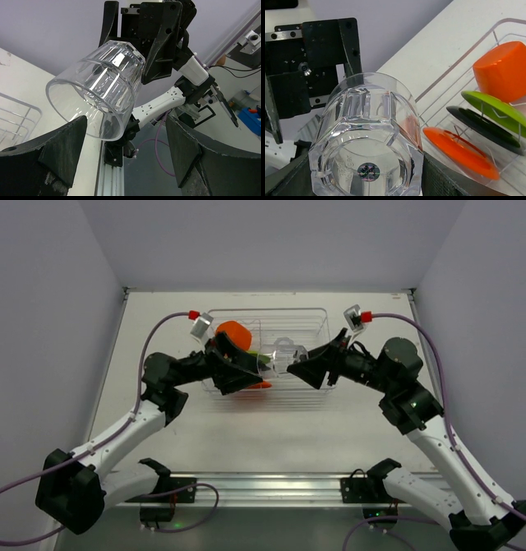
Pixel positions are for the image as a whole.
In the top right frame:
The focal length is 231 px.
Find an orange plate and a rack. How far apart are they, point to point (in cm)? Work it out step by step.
Orange plate: at (460, 151), depth ~ 35.8 cm
Rack: at (451, 75), depth ~ 61.3 cm
Offset across the image ~ 18.5 cm
Depth offset = 61.3 - 35.8 = 25.5 cm
Total distance = sqrt(offset across the image**2 + depth offset**2) = sqrt(18.5**2 + 25.5**2) = 31.5 cm
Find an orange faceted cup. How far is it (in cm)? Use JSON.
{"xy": [510, 69], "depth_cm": 39.5}
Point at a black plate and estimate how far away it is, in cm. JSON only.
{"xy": [481, 129], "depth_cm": 35.7}
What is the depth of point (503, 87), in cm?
40.8
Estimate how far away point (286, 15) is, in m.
0.23
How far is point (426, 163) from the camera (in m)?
0.12
